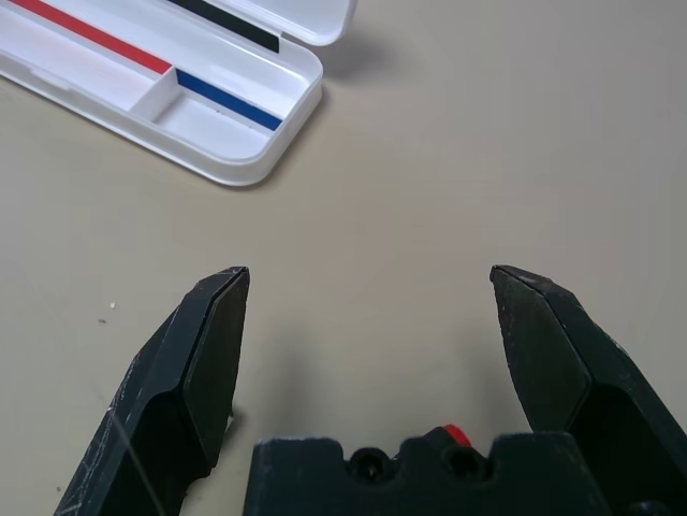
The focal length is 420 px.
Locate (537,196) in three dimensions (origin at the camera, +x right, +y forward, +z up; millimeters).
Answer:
(96, 202, 30)

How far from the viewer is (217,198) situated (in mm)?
177

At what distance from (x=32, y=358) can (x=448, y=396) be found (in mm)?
145

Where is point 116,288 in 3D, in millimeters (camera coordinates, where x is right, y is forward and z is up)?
(-81, 155, -11)

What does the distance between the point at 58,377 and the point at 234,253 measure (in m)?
0.072

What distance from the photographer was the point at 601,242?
19.6 centimetres

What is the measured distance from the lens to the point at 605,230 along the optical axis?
0.654ft

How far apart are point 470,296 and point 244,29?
0.167 metres

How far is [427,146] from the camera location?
0.670 ft

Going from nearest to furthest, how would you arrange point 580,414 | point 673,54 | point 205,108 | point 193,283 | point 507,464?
point 507,464 → point 580,414 → point 193,283 → point 205,108 → point 673,54

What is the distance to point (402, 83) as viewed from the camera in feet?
0.721

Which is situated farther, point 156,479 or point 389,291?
point 389,291

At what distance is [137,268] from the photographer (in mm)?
159

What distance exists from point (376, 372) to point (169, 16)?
0.198m

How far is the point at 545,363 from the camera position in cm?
9.2

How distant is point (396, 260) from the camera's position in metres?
0.175

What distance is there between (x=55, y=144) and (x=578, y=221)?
0.234 m

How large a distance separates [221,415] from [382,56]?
0.200 meters

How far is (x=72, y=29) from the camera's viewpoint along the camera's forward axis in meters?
0.200

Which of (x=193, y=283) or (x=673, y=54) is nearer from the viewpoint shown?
(x=193, y=283)

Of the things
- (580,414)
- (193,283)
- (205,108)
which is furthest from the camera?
(205,108)

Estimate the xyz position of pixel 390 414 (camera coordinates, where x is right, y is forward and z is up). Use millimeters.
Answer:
(19, 150, -56)

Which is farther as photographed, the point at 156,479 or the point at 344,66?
the point at 344,66
